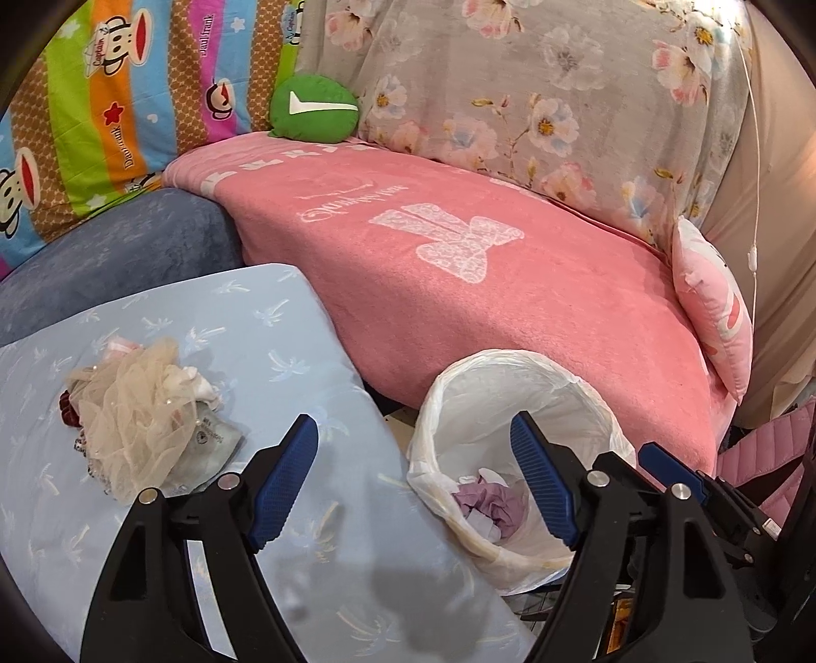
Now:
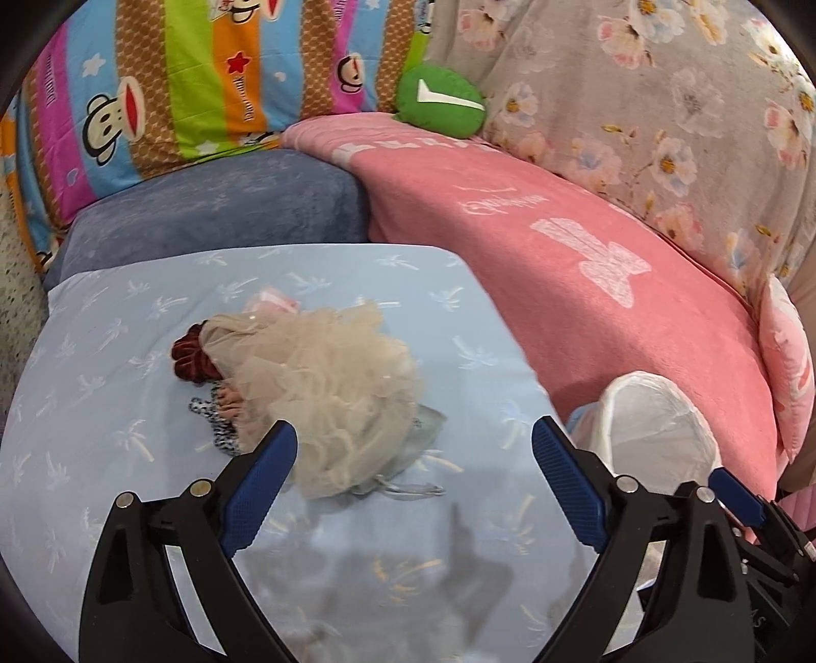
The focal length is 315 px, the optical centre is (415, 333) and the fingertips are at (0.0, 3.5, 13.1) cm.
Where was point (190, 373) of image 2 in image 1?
[71, 420]
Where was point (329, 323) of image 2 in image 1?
[130, 363]
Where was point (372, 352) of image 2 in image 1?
[160, 383]
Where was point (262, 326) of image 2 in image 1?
[97, 373]
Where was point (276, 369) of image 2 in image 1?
[92, 409]
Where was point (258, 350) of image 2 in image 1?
[89, 395]
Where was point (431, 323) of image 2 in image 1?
[250, 342]
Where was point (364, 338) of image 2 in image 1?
[154, 373]
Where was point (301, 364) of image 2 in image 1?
[107, 403]
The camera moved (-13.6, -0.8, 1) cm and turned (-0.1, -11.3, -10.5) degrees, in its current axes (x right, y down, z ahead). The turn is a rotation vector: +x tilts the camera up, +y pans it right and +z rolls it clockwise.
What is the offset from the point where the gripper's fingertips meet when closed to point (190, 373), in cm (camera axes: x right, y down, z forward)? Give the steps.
Match in image 1: (71, 420)
Lens distortion: too large to triangulate
Depth ~ 21.6 cm
Right of the camera ~ -19.1 cm
Down from the camera ~ 3.4 cm
From the fingertips = (right, down, depth) - fingertips = (-19.1, 3.4, 21.6) - (0.0, 3.5, 13.1) = (-19.1, -0.1, 8.5) cm
Between the fingers? no
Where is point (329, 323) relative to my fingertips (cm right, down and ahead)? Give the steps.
Match in image 1: (130, 363)
Lens distortion: too large to triangulate
Depth ~ 20.0 cm
Right of the camera ~ -5.6 cm
Down from the camera ~ -0.7 cm
From the fingertips = (right, down, depth) - fingertips = (-5.6, -0.7, 20.0) - (0.0, 3.5, 13.1) = (-5.6, -4.2, 6.9) cm
Between the fingers? no
